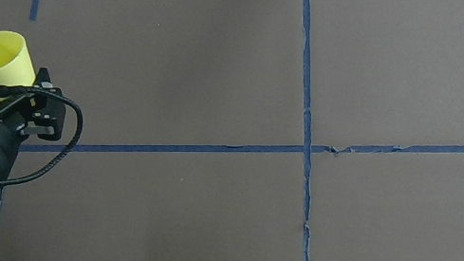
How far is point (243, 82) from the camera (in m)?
0.935
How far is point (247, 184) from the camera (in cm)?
87.8
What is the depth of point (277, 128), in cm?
90.4
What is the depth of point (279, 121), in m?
0.910
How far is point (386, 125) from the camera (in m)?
0.910
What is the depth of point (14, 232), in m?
0.853
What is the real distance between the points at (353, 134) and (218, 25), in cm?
26.5
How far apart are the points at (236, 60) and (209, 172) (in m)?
0.177
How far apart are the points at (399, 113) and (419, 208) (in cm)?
14.5
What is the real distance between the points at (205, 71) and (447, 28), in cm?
35.6
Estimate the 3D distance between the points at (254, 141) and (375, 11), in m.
0.276
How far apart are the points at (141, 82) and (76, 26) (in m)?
0.141
